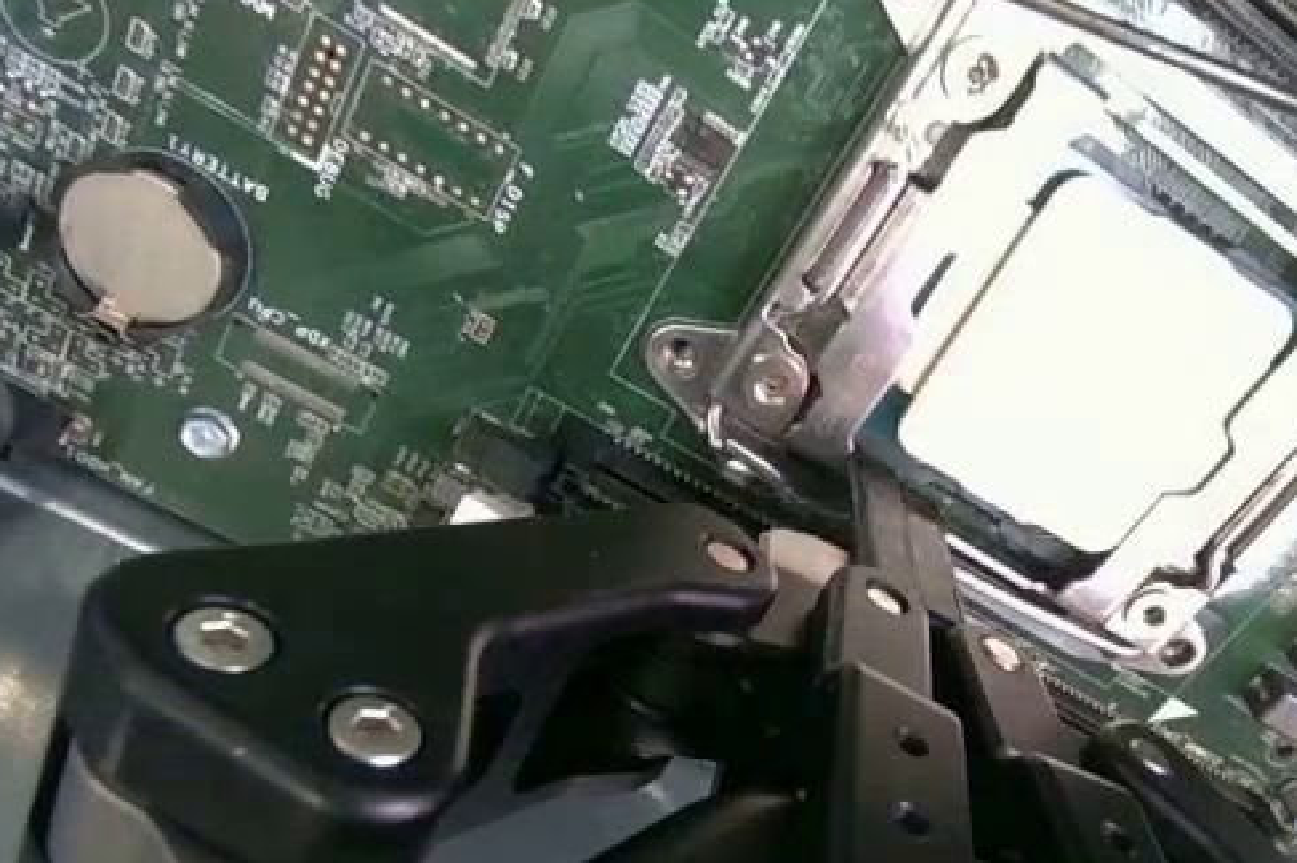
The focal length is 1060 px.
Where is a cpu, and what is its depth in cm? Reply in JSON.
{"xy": [1101, 336], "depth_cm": 14.0}
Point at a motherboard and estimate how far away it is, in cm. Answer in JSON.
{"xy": [486, 190], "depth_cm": 13.8}
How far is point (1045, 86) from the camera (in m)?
0.13
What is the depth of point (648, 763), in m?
0.11
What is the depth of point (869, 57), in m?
0.13
